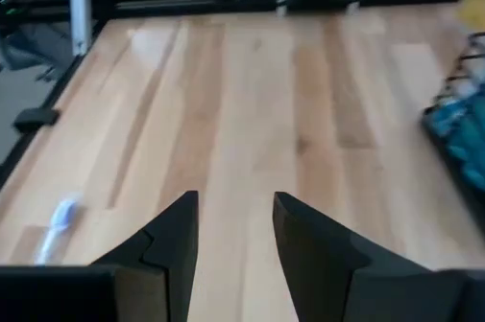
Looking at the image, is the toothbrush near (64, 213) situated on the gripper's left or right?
left
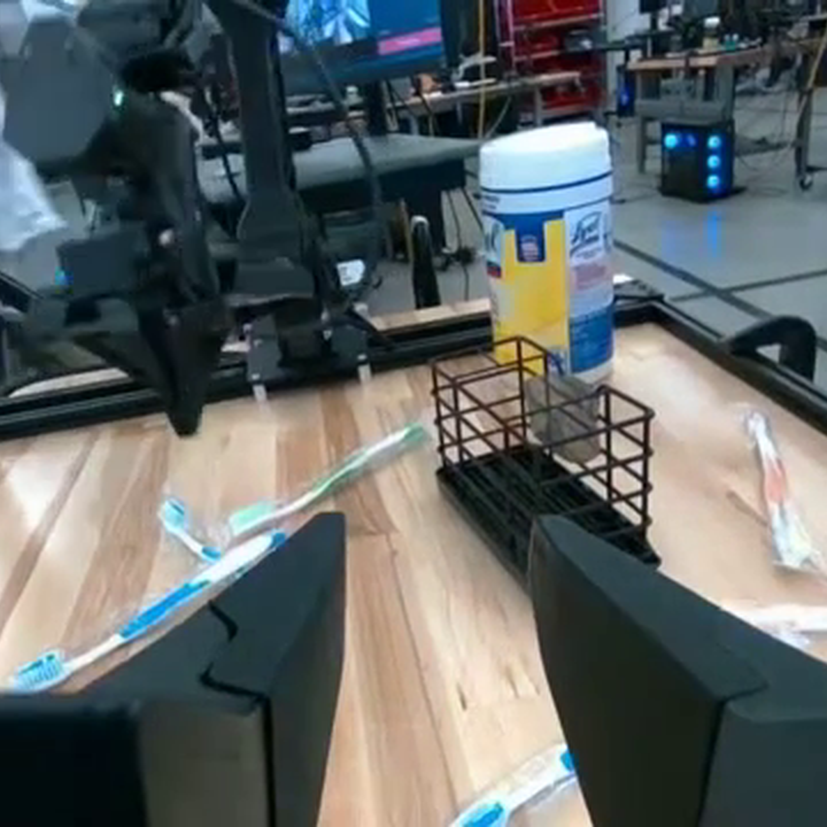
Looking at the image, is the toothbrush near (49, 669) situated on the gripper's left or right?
left
